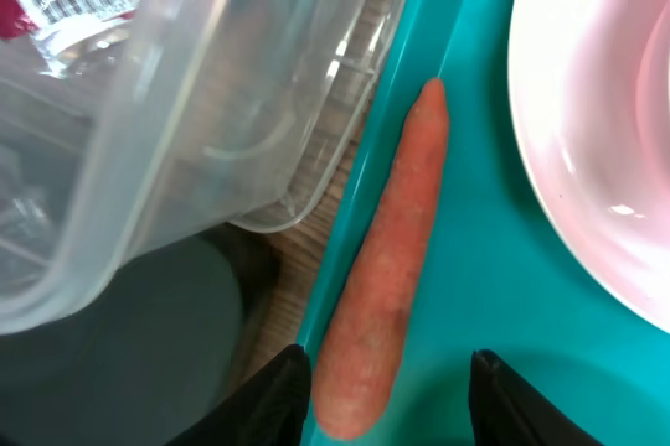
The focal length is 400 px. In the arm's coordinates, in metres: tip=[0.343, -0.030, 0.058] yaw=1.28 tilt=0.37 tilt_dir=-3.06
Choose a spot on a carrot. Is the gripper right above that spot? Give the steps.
Carrot: pixel (360, 354)
Where the gripper would land: (404, 311)
Error right in the image ≈ -0.014 m
Error up in the image ≈ -0.013 m
Image right, in the arm's axes = (cos(yaw), sin(yaw)) = (cos(1.28), sin(1.28)) = (0.287, 0.958)
Image up, in the arm's axes = (-sin(yaw), cos(yaw)) = (-0.958, 0.287)
Move = error right × image right + error up × image up = -0.014 × (0.287, 0.958) + (-0.013) × (-0.958, 0.287) = (0.008, -0.017) m
Target = tip + move = (0.343, -0.030) + (0.008, -0.017) = (0.351, -0.047) m
Length of the move = √(0.008² + (-0.017)²) = 0.019 m
Lined up (within 0.02 m)? 0.019 < 0.02, so yes
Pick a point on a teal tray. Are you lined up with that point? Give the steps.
Teal tray: pixel (511, 301)
Where the gripper would land: (404, 311)
Error right in the image ≈ 0.038 m
Error up in the image ≈ 0.000 m
Image right, in the arm's axes = (cos(yaw), sin(yaw)) = (cos(1.28), sin(1.28)) = (0.287, 0.958)
Image up, in the arm's axes = (-sin(yaw), cos(yaw)) = (-0.958, 0.287)
Move = error right × image right + error up × image up = 0.038 × (0.287, 0.958) + 0.000 × (-0.958, 0.287) = (0.011, 0.036) m
Target = tip + move = (0.343, -0.030) + (0.011, 0.036) = (0.354, 0.006) m
Length of the move = √(0.011² + 0.036²) = 0.038 m
Lined up (within 0.02 m)? 0.038 ≥ 0.02, so no
